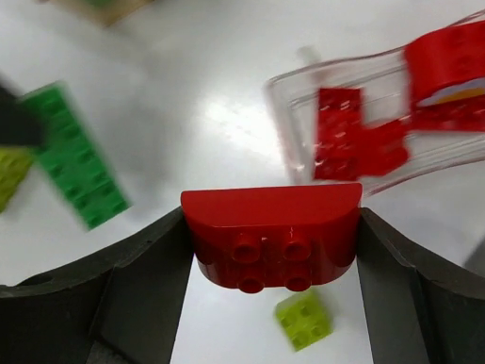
Depth of the yellow-green lego at (302, 316) from the viewer?
Answer: 0.258 m
What's the grasp width for the yellow-green lego at (302, 316)?
Answer: 0.032 m
Camera distance of the eight-stud green brick at (68, 157)?
Answer: 0.200 m
